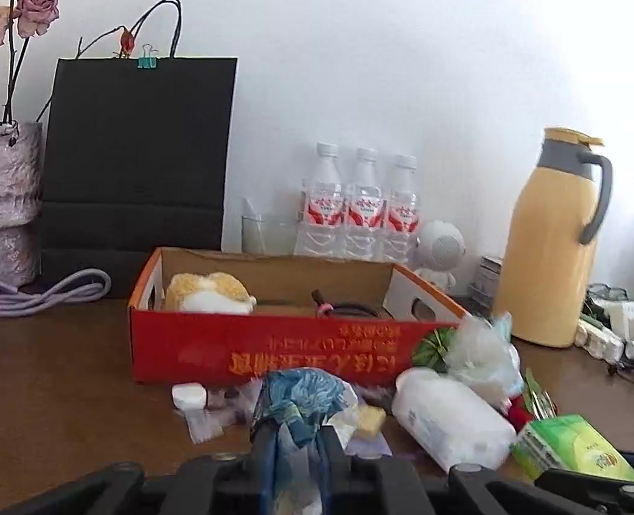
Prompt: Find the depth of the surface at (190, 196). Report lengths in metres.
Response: 0.566

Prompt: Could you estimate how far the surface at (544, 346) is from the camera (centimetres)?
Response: 59.3

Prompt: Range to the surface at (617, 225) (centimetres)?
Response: 84.7

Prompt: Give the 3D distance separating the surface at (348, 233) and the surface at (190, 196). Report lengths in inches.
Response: 9.5

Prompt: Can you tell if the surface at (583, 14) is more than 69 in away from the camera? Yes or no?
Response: No.

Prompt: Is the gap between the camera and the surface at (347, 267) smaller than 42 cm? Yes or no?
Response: No.

